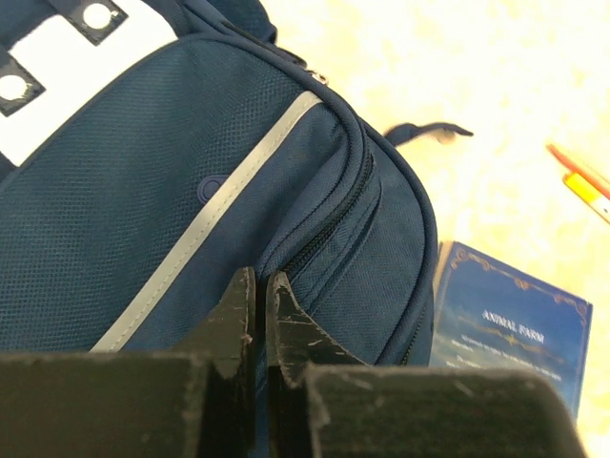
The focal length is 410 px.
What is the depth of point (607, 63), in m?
0.43
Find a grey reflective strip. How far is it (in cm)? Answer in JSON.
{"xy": [114, 339], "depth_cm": 15.9}
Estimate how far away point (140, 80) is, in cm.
18.1
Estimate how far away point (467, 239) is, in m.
0.35
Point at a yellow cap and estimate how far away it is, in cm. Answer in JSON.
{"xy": [575, 180], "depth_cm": 38.1}
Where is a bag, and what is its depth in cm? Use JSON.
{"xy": [106, 153], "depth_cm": 17.6}
